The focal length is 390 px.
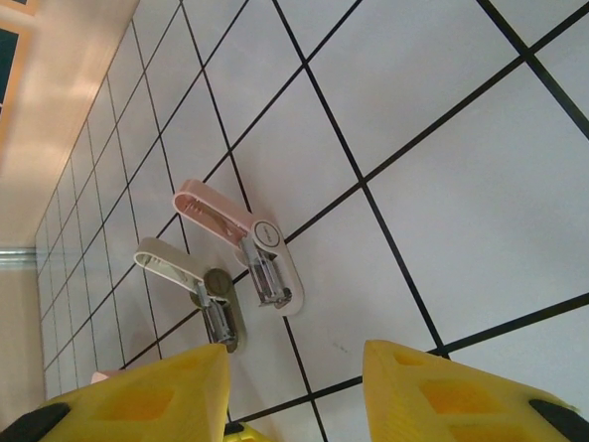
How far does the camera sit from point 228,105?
33.6cm

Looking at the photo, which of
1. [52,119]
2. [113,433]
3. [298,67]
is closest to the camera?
[113,433]

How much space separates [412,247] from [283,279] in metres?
0.09

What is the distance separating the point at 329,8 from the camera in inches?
10.12

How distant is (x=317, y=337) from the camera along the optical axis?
253 mm

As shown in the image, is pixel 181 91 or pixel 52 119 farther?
pixel 52 119

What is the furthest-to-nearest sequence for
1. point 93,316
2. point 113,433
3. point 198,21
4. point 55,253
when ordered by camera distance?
point 55,253 > point 93,316 > point 198,21 > point 113,433

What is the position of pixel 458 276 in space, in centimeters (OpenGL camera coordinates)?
(7.9, -2.7, -19.0)

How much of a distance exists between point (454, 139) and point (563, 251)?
0.07 meters

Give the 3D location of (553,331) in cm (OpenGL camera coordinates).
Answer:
(10.6, -4.5, -16.1)

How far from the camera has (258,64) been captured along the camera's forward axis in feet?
1.01

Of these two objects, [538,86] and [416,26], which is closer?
[538,86]

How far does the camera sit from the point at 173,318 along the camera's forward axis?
391mm

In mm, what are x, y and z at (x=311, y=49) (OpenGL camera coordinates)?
(12, 118, -267)

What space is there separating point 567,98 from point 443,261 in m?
0.09

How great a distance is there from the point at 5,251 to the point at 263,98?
0.86 meters

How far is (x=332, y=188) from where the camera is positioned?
24.9 cm

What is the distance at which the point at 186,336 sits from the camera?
1.219 feet

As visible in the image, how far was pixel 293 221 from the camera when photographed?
0.896 feet

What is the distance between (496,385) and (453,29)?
0.18 m

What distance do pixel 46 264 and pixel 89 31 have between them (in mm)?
494

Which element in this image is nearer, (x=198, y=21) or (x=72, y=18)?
(x=198, y=21)

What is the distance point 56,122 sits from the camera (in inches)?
24.30
